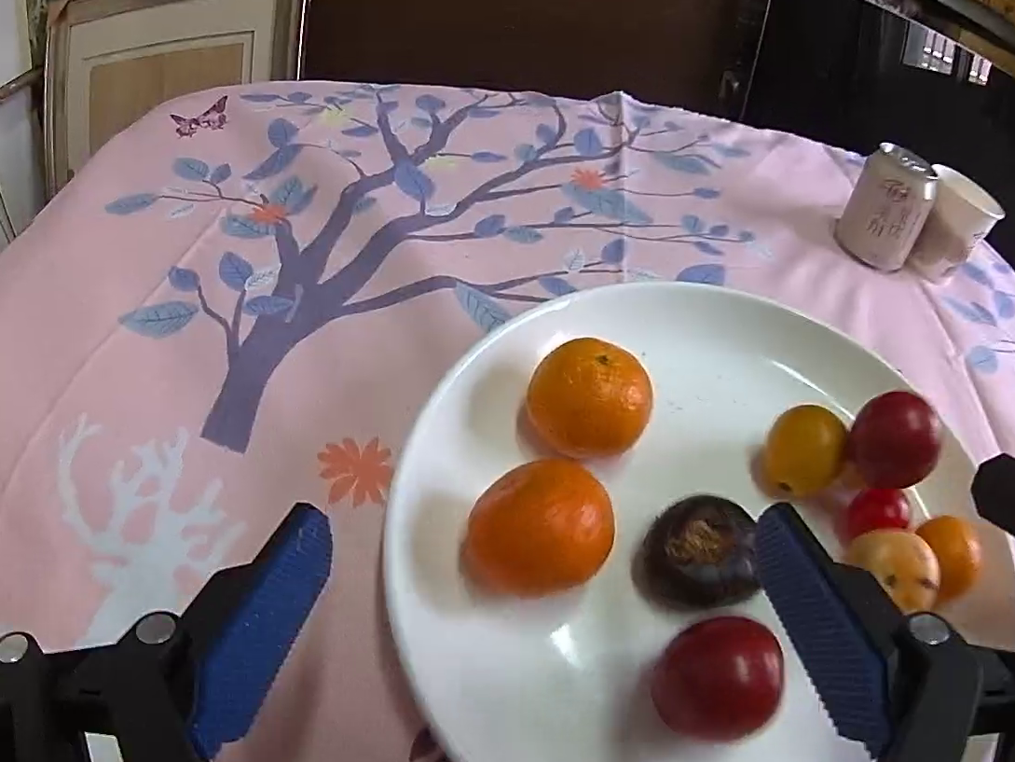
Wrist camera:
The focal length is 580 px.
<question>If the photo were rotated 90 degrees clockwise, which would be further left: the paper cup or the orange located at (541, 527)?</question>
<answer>the orange</answer>
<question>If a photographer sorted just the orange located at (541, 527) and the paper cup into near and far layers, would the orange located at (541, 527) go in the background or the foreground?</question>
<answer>the foreground</answer>
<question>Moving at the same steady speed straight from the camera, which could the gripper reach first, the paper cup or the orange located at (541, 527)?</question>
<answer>the orange</answer>
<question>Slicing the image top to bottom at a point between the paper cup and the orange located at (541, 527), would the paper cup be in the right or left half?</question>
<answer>right</answer>
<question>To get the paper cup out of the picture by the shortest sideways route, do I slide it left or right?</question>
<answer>right</answer>
